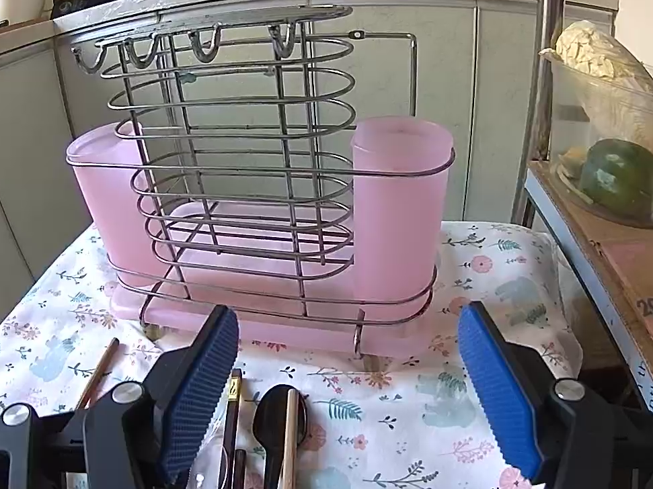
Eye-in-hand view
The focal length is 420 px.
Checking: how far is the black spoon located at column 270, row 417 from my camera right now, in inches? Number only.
9.7

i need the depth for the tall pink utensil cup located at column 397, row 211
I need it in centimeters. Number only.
23.6

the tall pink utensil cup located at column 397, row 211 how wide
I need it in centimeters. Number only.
5.3

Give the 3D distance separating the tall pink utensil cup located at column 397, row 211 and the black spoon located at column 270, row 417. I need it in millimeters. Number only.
158

